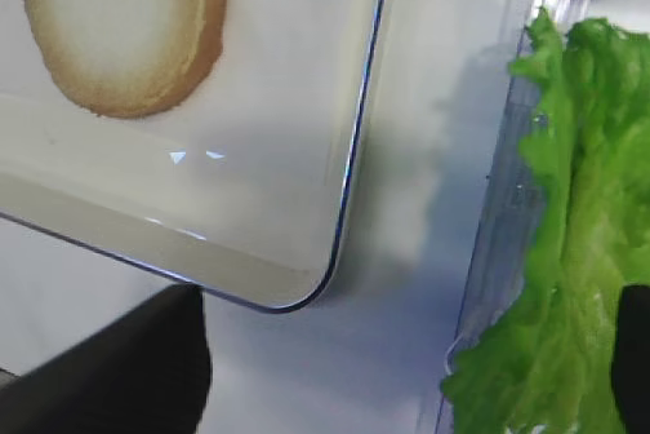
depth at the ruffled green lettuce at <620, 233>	142 mm
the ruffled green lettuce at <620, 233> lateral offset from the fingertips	47 mm to the right
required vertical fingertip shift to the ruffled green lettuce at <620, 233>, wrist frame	7 mm up
